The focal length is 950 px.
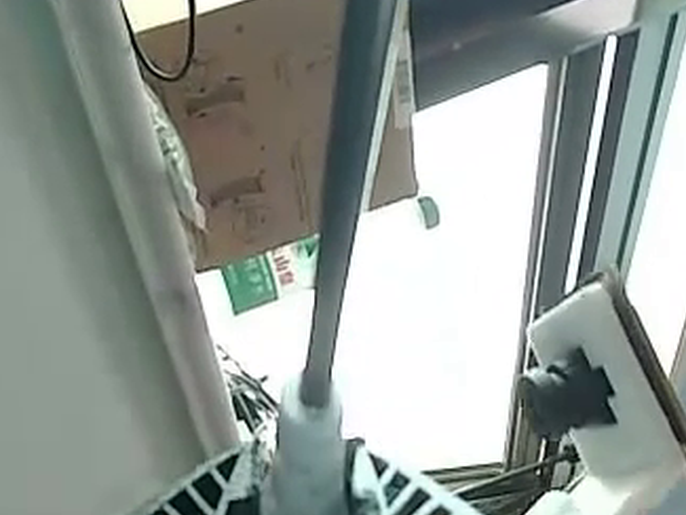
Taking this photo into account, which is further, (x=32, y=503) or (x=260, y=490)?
(x=32, y=503)

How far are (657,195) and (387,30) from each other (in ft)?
3.485

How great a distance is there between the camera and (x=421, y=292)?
3.956ft

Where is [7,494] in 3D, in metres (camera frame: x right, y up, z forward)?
(-0.236, -0.167, 0.657)

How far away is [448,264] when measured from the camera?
118.4 centimetres

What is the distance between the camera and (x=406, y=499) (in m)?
0.111

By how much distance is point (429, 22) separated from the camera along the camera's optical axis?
771 millimetres

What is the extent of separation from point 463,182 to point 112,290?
0.576 m

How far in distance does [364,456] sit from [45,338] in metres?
0.504

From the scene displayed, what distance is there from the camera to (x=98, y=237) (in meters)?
0.561

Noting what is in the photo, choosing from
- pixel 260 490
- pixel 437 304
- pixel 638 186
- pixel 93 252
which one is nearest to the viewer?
pixel 260 490

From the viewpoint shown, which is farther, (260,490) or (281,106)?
(281,106)

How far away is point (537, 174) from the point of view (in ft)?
3.652

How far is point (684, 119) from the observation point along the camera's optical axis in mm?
997

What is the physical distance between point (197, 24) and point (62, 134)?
0.355 feet

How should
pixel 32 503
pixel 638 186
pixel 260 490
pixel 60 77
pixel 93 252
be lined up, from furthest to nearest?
pixel 638 186 → pixel 32 503 → pixel 93 252 → pixel 60 77 → pixel 260 490

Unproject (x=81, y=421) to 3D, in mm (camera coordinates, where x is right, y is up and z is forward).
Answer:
(-181, -113, 650)

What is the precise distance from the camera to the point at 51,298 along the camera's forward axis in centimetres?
57.2

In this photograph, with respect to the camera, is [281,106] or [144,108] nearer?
[144,108]

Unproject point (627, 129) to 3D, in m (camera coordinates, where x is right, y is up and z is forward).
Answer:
(0.291, 0.129, 0.996)

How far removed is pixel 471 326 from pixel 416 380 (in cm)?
11.9

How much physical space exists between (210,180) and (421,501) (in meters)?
0.537

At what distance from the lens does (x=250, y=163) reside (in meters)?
0.635
